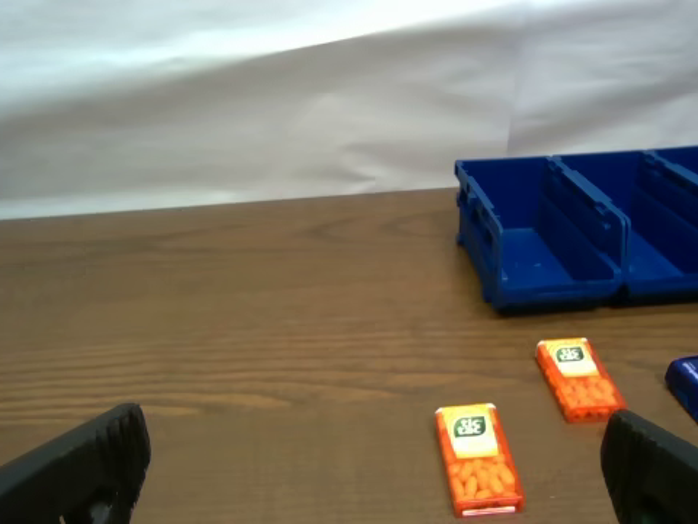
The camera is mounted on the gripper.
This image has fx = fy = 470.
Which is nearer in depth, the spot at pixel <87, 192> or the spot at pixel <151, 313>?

spot at pixel <151, 313>

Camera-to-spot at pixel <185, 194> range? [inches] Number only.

25.1

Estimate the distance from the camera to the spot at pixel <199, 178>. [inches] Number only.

24.7

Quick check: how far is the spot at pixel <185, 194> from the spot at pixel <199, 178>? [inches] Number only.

1.3

